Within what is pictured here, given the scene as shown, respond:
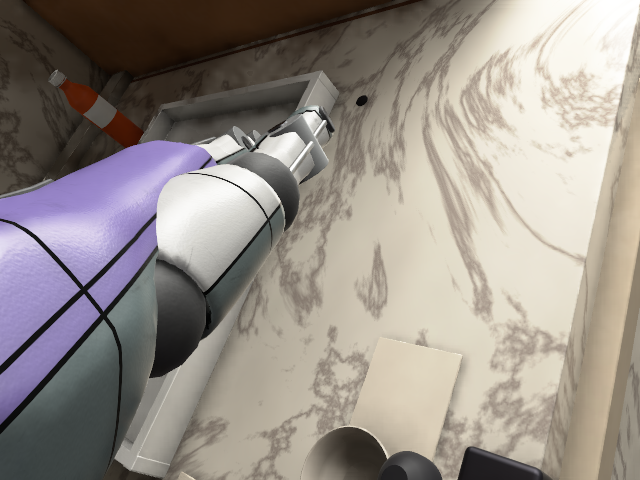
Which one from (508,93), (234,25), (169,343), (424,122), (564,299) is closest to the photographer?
(169,343)

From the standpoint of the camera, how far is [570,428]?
1.588ft

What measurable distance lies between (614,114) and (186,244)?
0.593 meters

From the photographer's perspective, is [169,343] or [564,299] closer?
[169,343]

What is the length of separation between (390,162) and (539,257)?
26.3 centimetres

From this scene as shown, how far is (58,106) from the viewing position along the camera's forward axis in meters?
1.464

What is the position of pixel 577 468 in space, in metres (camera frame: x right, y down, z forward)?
(0.232, 0.206, 0.465)

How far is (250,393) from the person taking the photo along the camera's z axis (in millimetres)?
648

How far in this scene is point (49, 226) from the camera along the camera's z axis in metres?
0.071

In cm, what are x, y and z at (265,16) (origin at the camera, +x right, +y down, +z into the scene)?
(-11.5, -47.1, 108.6)

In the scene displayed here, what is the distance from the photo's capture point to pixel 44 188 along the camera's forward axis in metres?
0.090

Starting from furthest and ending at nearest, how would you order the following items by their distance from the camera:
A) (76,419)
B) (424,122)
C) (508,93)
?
(424,122)
(508,93)
(76,419)

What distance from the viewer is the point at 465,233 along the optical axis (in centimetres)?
58.7

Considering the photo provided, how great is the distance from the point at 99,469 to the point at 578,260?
512mm

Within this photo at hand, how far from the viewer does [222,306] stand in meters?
0.097

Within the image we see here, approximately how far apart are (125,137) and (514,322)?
3.340ft

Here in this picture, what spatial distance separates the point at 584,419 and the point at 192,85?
3.576ft

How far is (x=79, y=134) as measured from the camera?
144.6 centimetres

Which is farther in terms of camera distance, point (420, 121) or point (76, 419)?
point (420, 121)

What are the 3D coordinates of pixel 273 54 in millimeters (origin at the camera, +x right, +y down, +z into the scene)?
(-98, -391, 1087)

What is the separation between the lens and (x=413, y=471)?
10.77 inches

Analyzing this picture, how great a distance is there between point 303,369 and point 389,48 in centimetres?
54.8

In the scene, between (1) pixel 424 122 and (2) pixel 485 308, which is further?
(1) pixel 424 122
